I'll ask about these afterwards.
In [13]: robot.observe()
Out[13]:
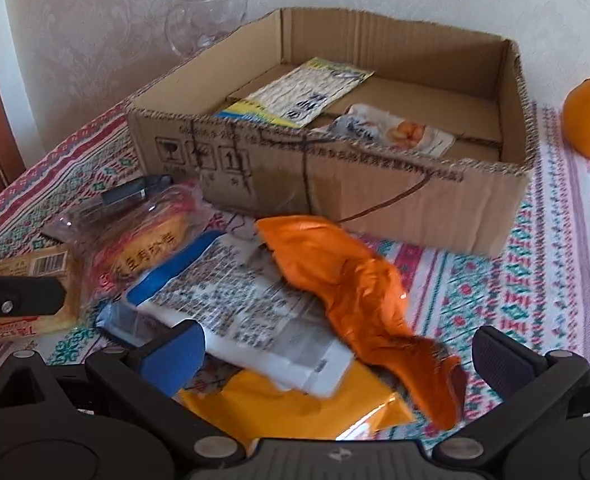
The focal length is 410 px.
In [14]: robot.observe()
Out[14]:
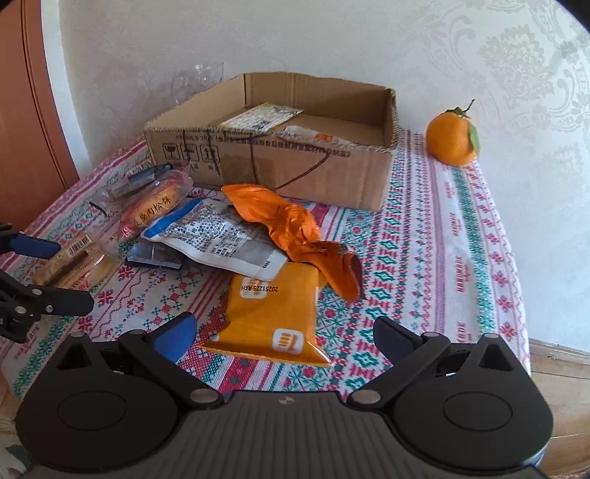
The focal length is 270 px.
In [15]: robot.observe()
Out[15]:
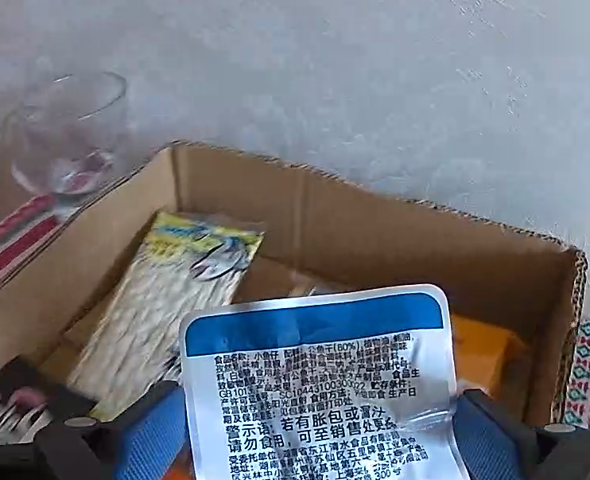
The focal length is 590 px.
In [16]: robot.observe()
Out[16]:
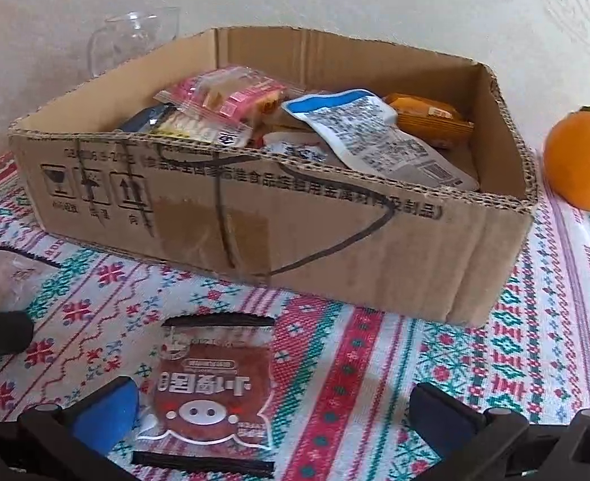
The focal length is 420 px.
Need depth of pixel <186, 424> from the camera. 132 mm
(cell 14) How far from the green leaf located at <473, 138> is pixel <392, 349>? 350 mm
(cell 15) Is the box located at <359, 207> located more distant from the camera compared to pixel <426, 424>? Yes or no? Yes
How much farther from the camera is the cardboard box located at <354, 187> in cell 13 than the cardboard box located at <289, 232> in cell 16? 60 mm
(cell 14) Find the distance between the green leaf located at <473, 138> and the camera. 295 mm
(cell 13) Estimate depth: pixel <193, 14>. 416 mm
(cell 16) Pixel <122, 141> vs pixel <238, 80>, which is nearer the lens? Pixel <122, 141>
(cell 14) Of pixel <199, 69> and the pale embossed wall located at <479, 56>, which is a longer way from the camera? Pixel <199, 69>
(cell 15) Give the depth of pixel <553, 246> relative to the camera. 289 mm
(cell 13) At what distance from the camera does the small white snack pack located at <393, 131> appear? 285 mm
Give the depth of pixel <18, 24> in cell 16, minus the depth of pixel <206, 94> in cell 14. 159 mm
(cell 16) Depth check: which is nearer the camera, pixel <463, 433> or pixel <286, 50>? Pixel <463, 433>
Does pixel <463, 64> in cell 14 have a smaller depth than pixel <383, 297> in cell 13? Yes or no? No
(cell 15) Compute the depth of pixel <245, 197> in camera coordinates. 358 mm
